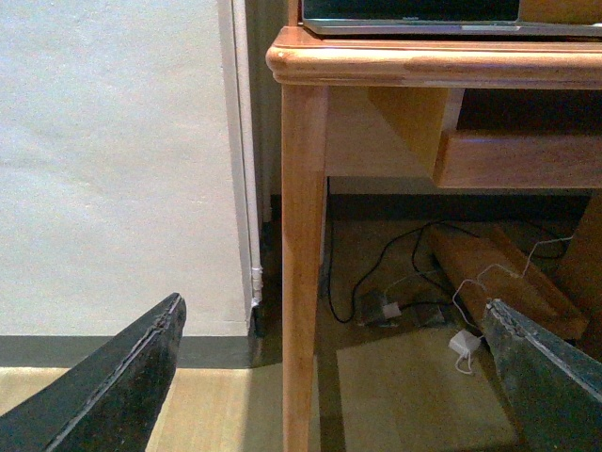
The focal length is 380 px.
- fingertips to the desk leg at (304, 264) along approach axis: 23.9 cm
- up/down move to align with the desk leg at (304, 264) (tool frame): 15.2 cm down
